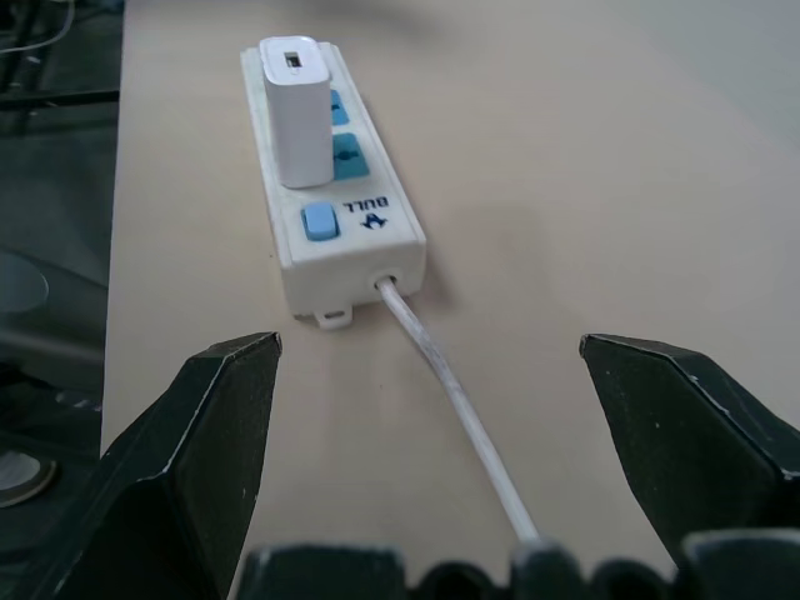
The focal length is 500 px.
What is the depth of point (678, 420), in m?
0.073
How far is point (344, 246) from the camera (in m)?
0.183
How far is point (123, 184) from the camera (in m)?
0.252
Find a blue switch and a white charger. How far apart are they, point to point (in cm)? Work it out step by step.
Blue switch: pixel (320, 224), depth: about 18.5 cm
White charger: pixel (295, 69), depth: about 17.6 cm
Difference across the image: about 5.5 cm
Depth difference = 18.5 - 17.6 = 0.9 cm
Straight-line distance = sqrt(difference across the image^2 + depth difference^2) = sqrt(5.5^2 + 0.9^2) = 5.6 cm
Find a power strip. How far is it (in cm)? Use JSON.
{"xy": [348, 234], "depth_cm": 18.7}
